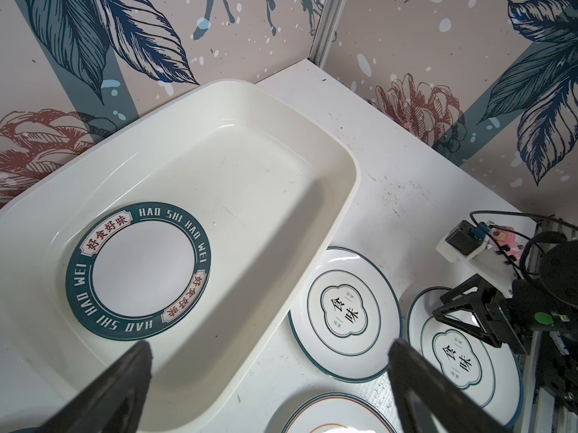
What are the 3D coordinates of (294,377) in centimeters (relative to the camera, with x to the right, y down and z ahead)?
(0.5, 20.1, 33.1)

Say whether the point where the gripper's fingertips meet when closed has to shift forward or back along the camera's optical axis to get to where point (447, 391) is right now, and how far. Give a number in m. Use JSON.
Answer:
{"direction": "back", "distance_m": 0.022}

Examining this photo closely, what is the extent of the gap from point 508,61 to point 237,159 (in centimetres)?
57.8

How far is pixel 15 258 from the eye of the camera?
0.845 feet

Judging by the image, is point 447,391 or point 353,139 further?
point 353,139

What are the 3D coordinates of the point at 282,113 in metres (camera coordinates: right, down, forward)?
(-0.015, -0.186, 0.467)

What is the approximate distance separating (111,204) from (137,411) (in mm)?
370

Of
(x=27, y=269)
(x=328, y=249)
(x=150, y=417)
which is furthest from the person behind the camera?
(x=328, y=249)

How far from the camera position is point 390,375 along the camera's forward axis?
10.0cm

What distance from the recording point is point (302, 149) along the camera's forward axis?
1.613 feet

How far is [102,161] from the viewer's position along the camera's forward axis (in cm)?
32.6

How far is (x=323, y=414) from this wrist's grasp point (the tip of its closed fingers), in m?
0.290

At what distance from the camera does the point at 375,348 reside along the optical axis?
371 mm

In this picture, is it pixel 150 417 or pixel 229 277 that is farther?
pixel 229 277

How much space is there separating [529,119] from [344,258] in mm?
509

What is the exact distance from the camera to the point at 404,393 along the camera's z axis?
0.293 feet

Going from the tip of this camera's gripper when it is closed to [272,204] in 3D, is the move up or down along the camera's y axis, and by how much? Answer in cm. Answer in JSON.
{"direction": "up", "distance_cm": 7.0}

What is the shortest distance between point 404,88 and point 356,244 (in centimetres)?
46.4

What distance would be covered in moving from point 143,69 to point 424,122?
685 millimetres

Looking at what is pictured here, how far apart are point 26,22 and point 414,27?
0.708m

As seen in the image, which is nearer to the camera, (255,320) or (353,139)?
(255,320)

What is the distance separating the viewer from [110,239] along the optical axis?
1.092 ft

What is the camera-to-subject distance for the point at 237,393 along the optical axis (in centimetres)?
30.6

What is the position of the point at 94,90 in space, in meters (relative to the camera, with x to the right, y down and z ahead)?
(-0.302, -0.182, 0.349)

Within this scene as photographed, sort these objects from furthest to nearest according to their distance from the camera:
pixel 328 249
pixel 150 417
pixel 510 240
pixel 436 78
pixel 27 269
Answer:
pixel 436 78 > pixel 510 240 > pixel 328 249 > pixel 27 269 > pixel 150 417

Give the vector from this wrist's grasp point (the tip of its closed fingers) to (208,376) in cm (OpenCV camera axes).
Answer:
(-9.2, 13.6, 20.3)

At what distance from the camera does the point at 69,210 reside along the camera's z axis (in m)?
0.313
